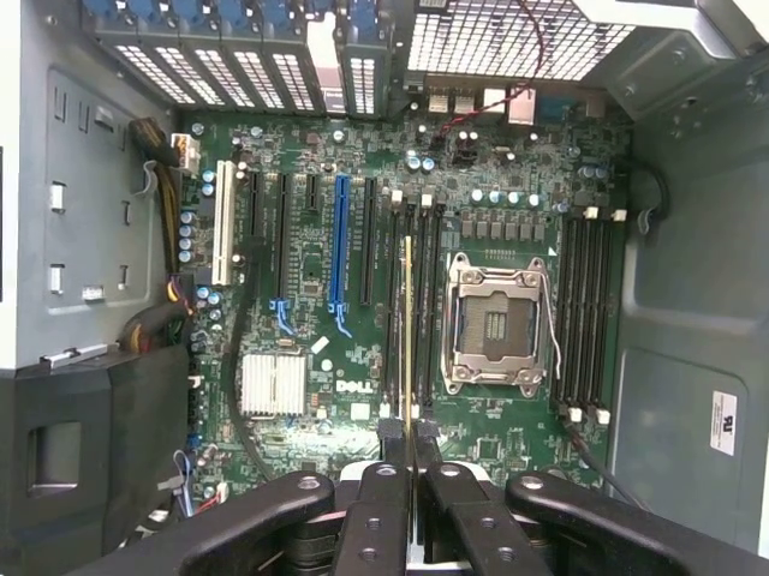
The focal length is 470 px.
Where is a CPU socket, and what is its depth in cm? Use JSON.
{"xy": [498, 317], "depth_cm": 34.3}
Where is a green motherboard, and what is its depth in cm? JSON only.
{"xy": [482, 191], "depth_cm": 34.1}
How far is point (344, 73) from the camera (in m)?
0.263
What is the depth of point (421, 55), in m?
0.279
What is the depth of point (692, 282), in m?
0.276
